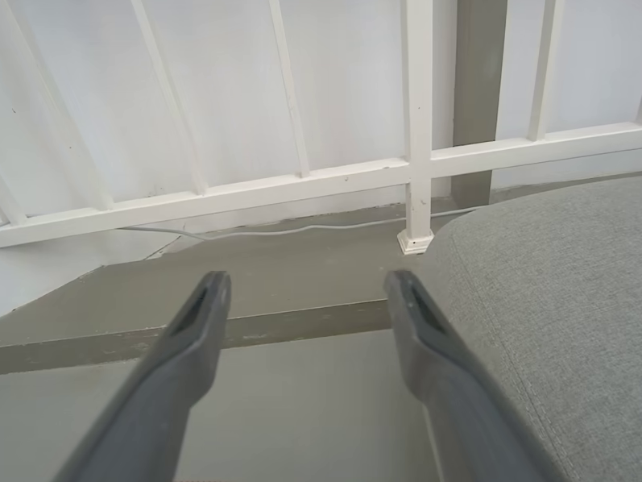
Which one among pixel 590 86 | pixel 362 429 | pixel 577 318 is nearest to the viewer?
pixel 577 318

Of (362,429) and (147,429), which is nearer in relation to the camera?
(147,429)

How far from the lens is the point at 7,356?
29.08 inches

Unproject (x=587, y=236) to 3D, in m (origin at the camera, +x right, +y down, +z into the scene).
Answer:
(0.214, -0.004, 0.327)

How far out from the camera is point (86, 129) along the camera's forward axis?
2.716 ft

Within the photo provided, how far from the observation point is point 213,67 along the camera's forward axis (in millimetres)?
836

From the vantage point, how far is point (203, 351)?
8.0 centimetres

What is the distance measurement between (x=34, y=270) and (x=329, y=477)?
2.505 ft

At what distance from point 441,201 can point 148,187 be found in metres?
0.725

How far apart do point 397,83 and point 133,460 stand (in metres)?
0.918

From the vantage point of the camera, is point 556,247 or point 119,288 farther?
point 119,288

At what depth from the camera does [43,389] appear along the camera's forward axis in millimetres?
716

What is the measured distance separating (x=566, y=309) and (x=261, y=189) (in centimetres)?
53.5

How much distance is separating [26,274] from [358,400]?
0.758 metres

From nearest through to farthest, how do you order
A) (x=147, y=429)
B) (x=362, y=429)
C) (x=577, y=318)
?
(x=147, y=429) < (x=577, y=318) < (x=362, y=429)

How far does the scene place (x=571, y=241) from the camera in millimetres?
328

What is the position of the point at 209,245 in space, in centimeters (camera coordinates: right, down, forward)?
(-26.6, 1.0, 93.4)

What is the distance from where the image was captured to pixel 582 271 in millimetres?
298

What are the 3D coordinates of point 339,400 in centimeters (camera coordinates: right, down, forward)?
(3.0, 25.0, 61.7)

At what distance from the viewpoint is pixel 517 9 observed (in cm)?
76.2

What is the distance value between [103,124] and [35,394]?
0.578 meters

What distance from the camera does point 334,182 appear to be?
714mm
